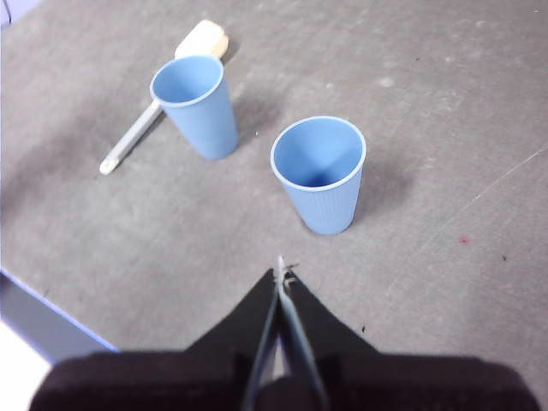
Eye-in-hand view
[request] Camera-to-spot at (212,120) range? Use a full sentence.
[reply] The photo places the spot at (212,120) at a depth of 0.427 m.
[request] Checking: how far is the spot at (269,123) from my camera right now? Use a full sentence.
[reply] Seen from the camera, the spot at (269,123) lies at a depth of 0.509 m.
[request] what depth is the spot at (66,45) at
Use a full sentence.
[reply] The distance between the camera and the spot at (66,45) comes out to 0.706 m.
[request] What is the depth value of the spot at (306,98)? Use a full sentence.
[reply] The camera sees the spot at (306,98) at a depth of 0.520 m.
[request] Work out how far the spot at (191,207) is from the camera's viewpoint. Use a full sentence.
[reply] The depth of the spot at (191,207) is 0.462 m.
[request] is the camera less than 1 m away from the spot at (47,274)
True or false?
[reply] True
